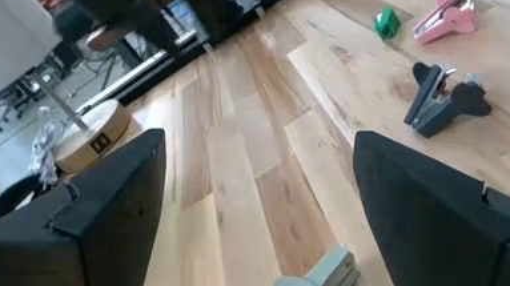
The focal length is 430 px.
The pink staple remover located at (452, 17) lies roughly 34 cm from the fingertips.
